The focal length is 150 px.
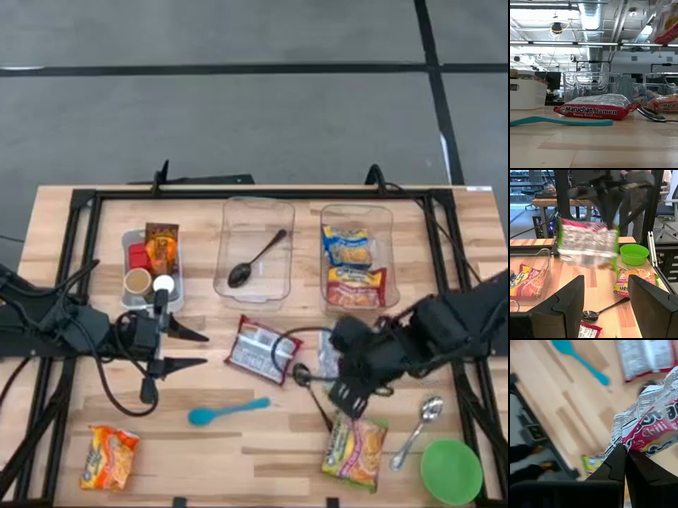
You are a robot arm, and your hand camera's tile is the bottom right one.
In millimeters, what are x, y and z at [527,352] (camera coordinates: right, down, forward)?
(-173, -187, 420)

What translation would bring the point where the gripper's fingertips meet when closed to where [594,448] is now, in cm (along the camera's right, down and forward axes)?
(-2.1, 4.0, 25.9)

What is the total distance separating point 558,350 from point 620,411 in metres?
0.216

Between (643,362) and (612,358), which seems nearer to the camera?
(643,362)

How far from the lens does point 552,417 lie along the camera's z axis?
404 millimetres

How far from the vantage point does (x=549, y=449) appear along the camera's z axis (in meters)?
0.414

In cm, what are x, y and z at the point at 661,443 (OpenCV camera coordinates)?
(4.2, 1.2, 9.1)

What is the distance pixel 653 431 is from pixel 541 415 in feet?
1.214

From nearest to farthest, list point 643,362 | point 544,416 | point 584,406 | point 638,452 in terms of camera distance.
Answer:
1. point 638,452
2. point 643,362
3. point 584,406
4. point 544,416

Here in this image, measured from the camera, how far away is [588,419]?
0.368 meters

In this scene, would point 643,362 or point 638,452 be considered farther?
point 643,362

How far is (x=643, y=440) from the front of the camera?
9.0 centimetres

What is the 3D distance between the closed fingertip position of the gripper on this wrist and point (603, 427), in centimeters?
24.8

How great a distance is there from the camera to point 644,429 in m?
0.090

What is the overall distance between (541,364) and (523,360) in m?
0.061

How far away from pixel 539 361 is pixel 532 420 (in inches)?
6.06

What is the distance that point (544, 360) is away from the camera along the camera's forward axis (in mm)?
403

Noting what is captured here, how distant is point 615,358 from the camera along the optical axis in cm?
33.5

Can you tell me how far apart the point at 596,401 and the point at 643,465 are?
299 mm

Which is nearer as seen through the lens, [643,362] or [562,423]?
[643,362]

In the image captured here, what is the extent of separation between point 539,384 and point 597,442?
0.215 metres

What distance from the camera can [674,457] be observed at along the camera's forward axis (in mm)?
301

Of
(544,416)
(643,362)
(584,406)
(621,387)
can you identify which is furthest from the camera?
(544,416)

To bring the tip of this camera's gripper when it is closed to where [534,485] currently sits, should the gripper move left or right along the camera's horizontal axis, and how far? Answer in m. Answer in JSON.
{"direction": "left", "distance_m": 0.037}

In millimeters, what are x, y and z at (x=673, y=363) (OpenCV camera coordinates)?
(149, -114, 269)

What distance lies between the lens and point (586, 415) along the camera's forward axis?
36.9cm

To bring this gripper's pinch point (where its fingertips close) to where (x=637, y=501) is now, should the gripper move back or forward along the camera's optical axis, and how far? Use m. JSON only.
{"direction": "back", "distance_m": 0.036}
